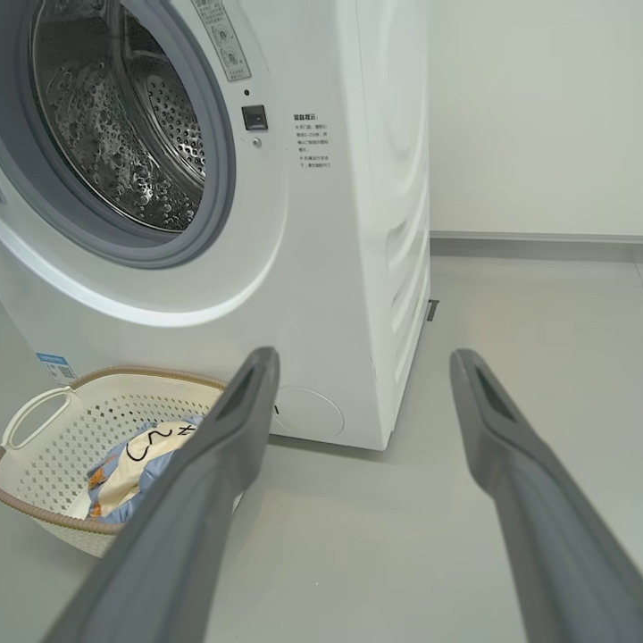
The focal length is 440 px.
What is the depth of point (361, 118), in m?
0.38
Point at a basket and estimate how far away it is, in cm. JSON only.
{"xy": [119, 398], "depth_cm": 64.0}
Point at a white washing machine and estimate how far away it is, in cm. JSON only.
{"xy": [171, 144], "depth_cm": 63.7}
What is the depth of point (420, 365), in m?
0.77
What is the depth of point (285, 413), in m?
0.60
